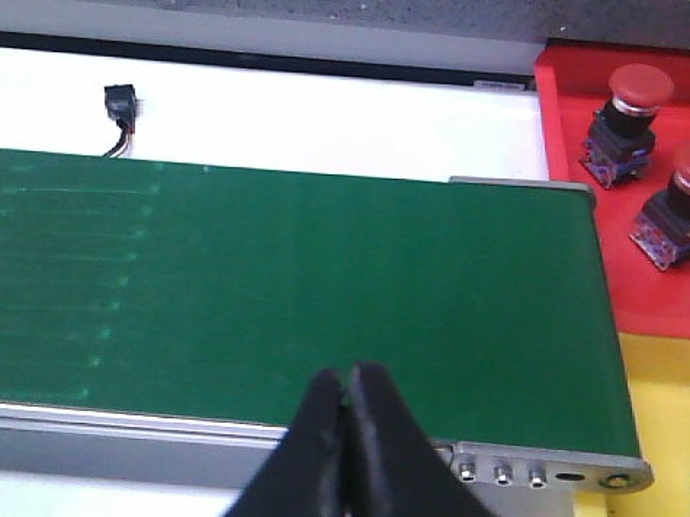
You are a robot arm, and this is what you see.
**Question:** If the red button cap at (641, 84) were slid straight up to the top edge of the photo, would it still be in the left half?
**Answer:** no

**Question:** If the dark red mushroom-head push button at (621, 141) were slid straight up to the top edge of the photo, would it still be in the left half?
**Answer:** no

